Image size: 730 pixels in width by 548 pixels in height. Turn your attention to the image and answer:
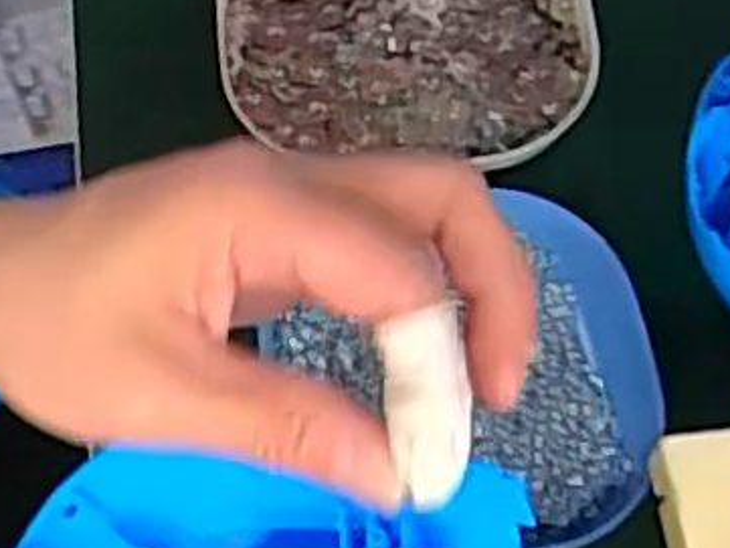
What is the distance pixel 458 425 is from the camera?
274 millimetres

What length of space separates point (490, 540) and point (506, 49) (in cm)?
21.1

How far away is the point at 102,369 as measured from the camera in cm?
27.1

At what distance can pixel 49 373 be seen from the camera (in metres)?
0.28

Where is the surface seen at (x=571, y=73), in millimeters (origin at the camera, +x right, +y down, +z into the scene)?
(76, -76, 472)

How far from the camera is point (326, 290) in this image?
10.61 inches

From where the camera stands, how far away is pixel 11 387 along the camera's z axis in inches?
10.94

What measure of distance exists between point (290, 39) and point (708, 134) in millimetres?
162

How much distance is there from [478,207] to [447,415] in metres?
0.05

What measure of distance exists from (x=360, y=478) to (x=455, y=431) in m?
0.02

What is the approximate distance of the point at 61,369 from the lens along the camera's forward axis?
0.897ft

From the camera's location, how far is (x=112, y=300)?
268mm

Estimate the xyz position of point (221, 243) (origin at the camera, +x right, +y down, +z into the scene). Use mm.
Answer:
(-31, -7, 268)

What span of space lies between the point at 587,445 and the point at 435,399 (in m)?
0.17

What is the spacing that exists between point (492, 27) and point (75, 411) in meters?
0.27

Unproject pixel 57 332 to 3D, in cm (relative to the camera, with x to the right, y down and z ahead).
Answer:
(-6.8, 1.3, 27.2)

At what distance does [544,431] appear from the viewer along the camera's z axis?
432 millimetres

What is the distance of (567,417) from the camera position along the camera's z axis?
1.427ft
